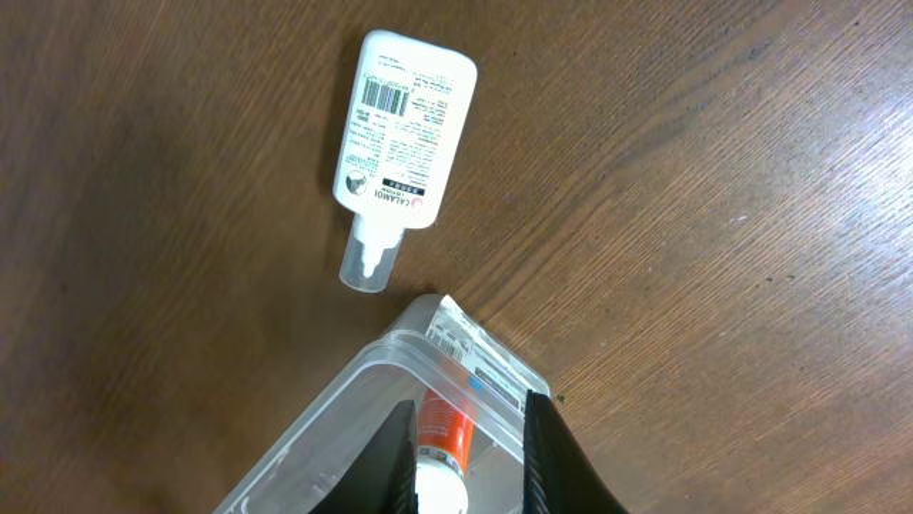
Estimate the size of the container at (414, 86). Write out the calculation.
Actual size: about 14.3 cm
Edge pixels: (355, 287), (425, 43)
Apparent size = sqrt((425 - 355)^2 + (287 - 43)^2) = 254 px
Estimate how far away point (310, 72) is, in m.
0.273
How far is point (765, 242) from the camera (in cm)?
25.8
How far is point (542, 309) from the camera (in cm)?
29.4
